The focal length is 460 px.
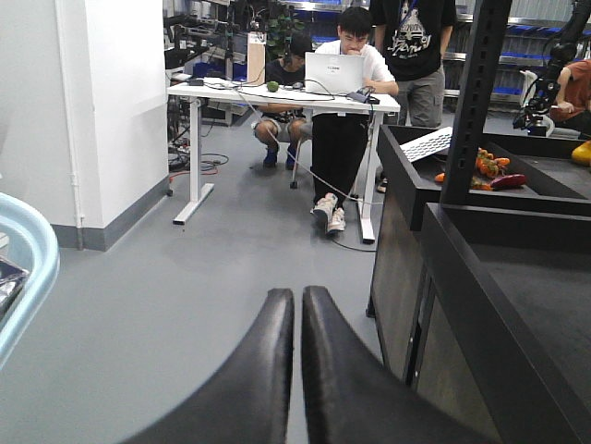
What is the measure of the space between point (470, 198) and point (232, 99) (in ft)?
5.55

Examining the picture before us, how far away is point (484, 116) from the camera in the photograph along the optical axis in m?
0.88

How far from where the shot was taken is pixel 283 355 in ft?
0.28

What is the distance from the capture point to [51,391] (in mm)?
1425

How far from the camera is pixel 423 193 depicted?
1022mm

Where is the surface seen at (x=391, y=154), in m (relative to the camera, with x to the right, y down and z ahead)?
(0.302, -0.164, 1.433)

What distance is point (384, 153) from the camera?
5.126ft

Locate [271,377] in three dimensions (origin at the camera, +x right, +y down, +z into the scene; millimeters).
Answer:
(-4, 29, 77)

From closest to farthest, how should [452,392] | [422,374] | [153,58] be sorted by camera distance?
[452,392]
[422,374]
[153,58]

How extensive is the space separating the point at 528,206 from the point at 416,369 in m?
0.47

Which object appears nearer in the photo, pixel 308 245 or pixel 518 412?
pixel 518 412

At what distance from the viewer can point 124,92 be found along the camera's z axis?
2.28m

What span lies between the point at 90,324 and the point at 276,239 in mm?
1082

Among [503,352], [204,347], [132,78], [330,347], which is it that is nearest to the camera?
[330,347]

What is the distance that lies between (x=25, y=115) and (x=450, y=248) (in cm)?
197.6

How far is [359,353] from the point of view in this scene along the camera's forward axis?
0.09 metres

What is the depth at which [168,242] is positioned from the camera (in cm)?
237.3

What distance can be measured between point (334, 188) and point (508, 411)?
2329 millimetres

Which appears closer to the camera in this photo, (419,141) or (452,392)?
(452,392)

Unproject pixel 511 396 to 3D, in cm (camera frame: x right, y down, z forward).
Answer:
(23.5, 20.5, 50.2)

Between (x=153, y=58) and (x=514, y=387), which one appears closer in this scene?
(x=514, y=387)

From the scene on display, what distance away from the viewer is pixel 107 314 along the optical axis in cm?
182.1

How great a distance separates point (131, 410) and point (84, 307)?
615 mm
